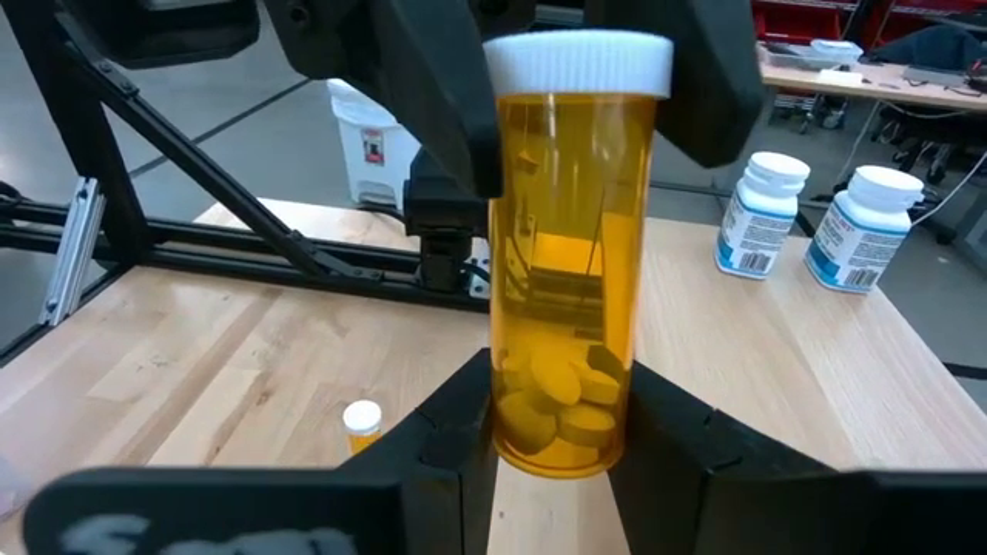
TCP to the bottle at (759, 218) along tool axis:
24.2 cm
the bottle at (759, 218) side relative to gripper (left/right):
right
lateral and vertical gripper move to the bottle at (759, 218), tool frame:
right 17.2 cm, down 2.5 cm
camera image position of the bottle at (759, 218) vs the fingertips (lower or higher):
higher
